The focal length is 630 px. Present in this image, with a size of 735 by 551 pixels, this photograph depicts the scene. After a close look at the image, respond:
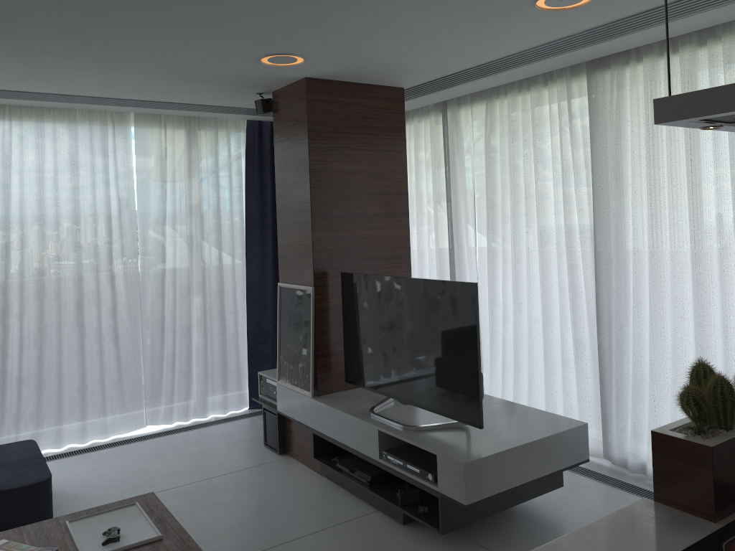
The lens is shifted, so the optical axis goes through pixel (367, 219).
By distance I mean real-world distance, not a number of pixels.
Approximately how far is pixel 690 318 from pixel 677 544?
226 cm

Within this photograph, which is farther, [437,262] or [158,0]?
[437,262]

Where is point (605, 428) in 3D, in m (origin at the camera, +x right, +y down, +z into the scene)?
(1.50, 1.33, 4.01)

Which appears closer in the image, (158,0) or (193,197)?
(158,0)

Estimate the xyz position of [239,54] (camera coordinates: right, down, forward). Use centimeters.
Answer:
(-70, -90, 348)

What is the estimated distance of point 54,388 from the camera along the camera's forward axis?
4.73m

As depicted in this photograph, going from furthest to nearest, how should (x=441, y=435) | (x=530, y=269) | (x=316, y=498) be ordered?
1. (x=530, y=269)
2. (x=316, y=498)
3. (x=441, y=435)

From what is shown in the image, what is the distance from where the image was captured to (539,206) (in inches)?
172

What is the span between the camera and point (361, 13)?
2.89m

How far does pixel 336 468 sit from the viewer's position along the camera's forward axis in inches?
150

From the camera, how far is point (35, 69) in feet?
11.9

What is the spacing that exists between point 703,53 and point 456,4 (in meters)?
1.58

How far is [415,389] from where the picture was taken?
3449 mm

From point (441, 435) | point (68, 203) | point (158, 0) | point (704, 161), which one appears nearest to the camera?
point (158, 0)

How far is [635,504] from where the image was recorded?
181 centimetres

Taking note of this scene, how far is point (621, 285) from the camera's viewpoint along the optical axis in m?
3.86

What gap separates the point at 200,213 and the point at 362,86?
1.94 m

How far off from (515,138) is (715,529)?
325 centimetres

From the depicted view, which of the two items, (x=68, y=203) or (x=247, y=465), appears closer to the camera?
(x=247, y=465)

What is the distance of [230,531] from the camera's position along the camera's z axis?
3.35 m

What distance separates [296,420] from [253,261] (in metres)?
1.81

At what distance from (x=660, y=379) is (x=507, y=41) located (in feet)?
7.00

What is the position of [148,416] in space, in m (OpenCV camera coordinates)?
(-1.76, 1.59, 5.09)
